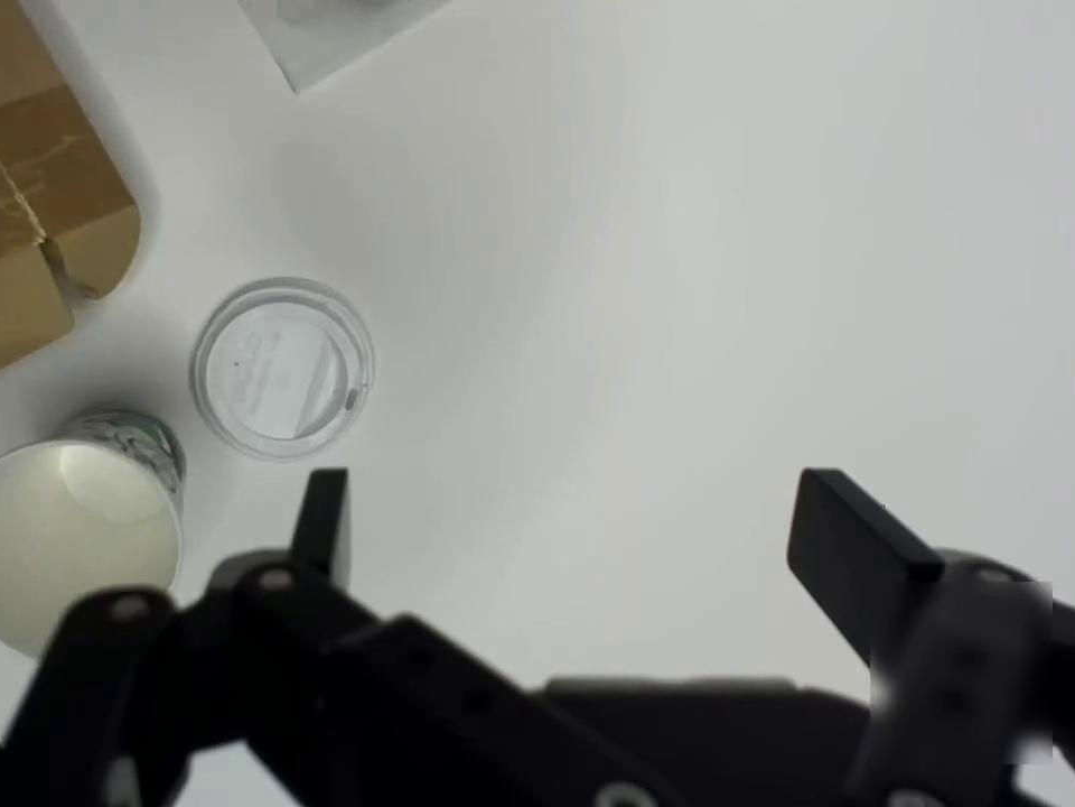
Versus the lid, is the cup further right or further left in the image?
left
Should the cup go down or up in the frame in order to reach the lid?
up
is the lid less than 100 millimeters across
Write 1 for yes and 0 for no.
1
